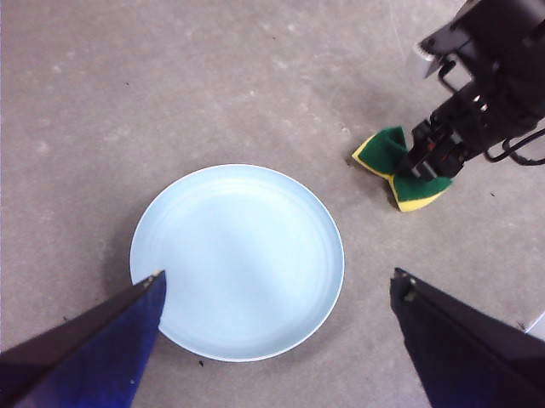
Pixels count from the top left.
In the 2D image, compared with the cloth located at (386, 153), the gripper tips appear lower.
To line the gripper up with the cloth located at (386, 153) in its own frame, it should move 12.6 centimetres right and 3.1 centimetres down.
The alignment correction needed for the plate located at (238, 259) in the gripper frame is 4.1 centimetres left and 11.6 centimetres down.
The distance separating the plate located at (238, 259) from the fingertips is 26.1 centimetres.
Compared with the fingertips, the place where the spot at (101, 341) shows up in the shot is lower.
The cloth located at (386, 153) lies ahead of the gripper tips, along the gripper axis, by 33.5 centimetres.
